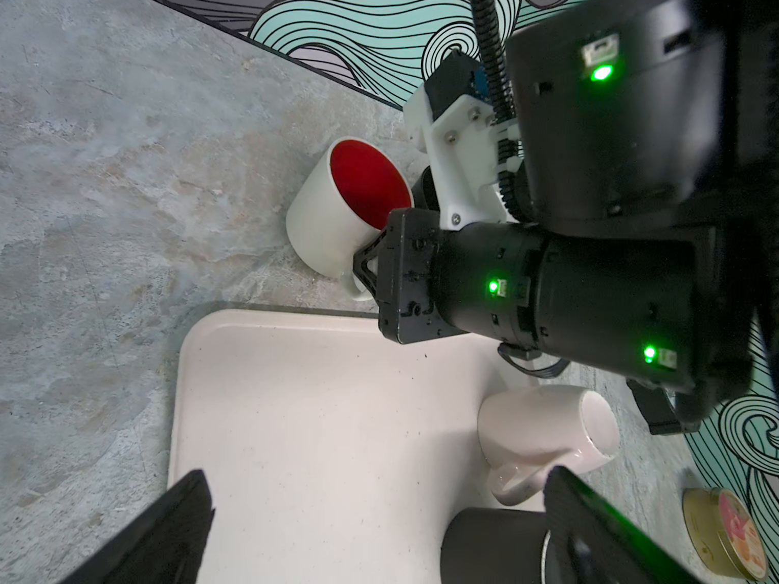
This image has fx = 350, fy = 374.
To be level with the white glazed mug @ column 544, row 427, the gripper must still advance 15.1 centimetres.
Compared with the fingertips, the white glazed mug @ column 544, row 427 sits off to the side by 14.8 centimetres to the right.
